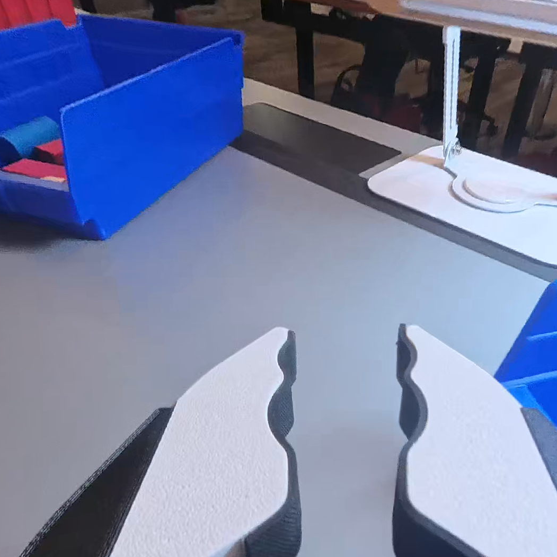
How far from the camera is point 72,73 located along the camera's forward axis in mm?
601

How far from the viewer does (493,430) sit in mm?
76

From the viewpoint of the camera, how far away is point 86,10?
3.916m

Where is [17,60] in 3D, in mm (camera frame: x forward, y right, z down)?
(543, -255, -207)

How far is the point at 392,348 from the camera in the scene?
0.271m

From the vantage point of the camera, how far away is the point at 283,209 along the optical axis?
1.419 feet

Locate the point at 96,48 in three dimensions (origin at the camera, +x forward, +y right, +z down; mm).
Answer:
(621, -203, -258)

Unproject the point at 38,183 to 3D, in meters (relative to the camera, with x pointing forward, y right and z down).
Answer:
(0.370, -0.169, -0.061)

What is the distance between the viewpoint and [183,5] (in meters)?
3.520

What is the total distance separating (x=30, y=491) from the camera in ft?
0.701

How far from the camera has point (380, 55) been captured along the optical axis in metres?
2.177

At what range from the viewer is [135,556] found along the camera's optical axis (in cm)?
6.2
